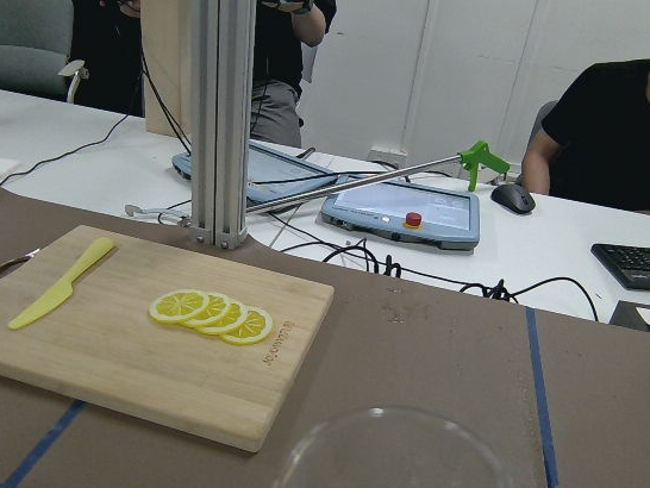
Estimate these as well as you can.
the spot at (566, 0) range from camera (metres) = 2.17
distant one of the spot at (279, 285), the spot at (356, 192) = spot at (356, 192)
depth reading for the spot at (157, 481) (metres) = 0.41
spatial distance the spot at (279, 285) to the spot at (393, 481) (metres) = 0.26
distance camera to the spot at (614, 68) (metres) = 1.48
